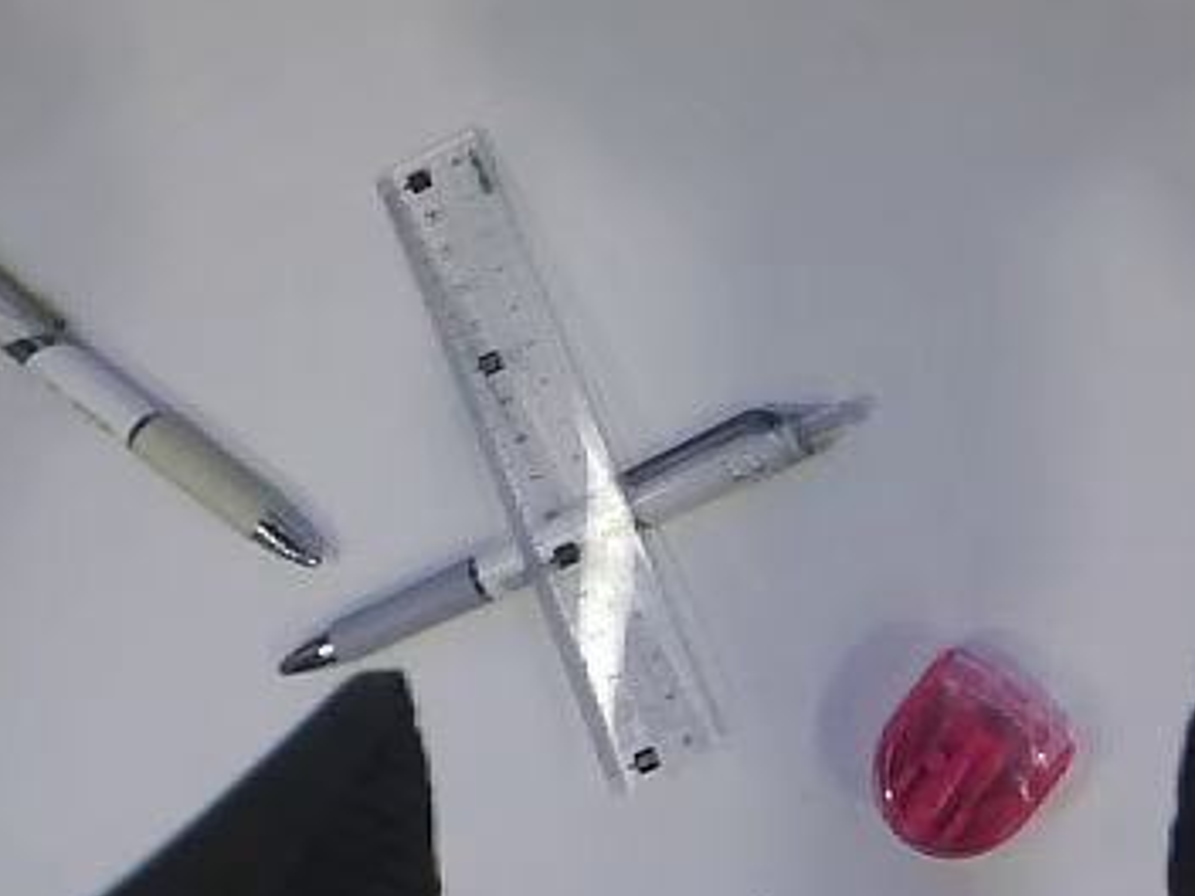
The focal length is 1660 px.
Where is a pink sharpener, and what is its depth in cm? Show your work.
Position in the image: (972, 751)
Endpoints: (904, 844), (1027, 681)
Size in the image = √((1027 - 904)² + (844 - 681)²) = 204 px
Real size ≈ 4.4 cm
Depth = focal length · real size / size in the image = 1660 · 4.4 / 204 = 35.8 cm
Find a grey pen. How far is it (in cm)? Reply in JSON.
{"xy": [439, 599], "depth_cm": 39.1}
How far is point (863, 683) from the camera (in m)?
0.38
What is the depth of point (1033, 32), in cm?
38.3
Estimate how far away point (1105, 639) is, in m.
0.37
